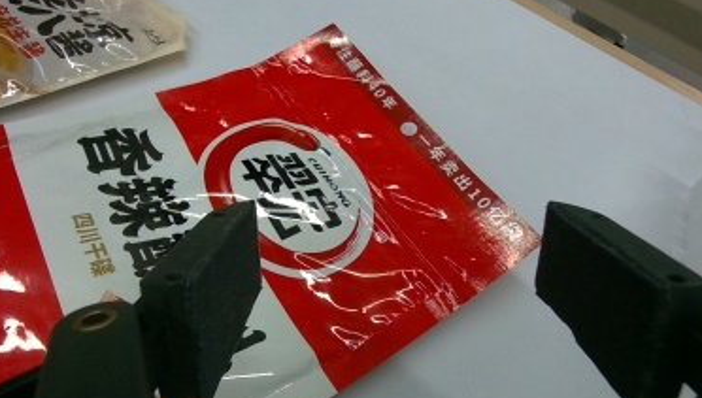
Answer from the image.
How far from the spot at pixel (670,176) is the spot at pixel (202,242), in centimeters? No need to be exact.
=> around 29cm
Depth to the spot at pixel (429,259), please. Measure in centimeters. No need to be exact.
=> around 16cm
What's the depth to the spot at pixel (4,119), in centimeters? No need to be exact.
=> around 17cm
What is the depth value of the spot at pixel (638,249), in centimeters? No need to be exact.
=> around 7cm
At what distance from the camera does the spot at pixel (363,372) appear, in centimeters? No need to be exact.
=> around 13cm
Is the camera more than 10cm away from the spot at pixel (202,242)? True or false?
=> false
